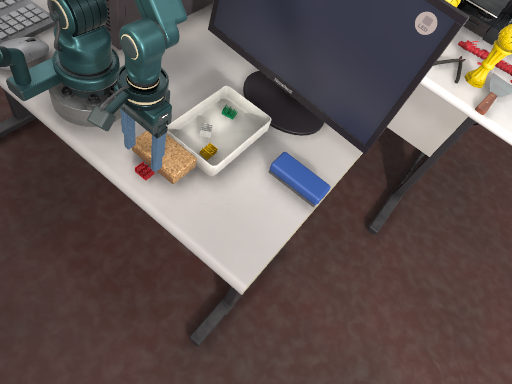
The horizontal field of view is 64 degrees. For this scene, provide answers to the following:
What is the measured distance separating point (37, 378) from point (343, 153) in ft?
3.525

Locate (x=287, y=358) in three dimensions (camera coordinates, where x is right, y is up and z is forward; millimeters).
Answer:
(106, -561, 1375)

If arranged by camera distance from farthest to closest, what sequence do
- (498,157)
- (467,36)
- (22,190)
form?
(498,157), (22,190), (467,36)

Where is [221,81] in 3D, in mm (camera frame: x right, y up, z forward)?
(-79, 253, 934)

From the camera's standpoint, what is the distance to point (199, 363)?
130.4 centimetres

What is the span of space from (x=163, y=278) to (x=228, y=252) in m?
0.790

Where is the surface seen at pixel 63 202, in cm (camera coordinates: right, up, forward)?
(-70.3, -3.8, 148.9)

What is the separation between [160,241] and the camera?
1.495m

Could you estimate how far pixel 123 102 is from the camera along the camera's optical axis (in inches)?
21.49

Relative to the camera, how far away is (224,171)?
801 millimetres

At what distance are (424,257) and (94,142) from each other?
144.7 cm

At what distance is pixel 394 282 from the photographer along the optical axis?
1629mm

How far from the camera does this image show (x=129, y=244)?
1462 millimetres

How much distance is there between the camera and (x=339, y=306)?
152.0 centimetres

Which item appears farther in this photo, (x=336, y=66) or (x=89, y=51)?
(x=336, y=66)

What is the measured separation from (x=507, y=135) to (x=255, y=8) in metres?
0.750

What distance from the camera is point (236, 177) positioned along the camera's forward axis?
0.800 m

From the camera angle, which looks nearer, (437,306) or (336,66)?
(336,66)

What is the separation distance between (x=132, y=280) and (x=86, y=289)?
0.147 metres

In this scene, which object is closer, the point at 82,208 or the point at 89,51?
the point at 89,51

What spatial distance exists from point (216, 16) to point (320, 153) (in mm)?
374

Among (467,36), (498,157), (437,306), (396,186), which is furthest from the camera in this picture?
(498,157)

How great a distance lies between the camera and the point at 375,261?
5.450ft
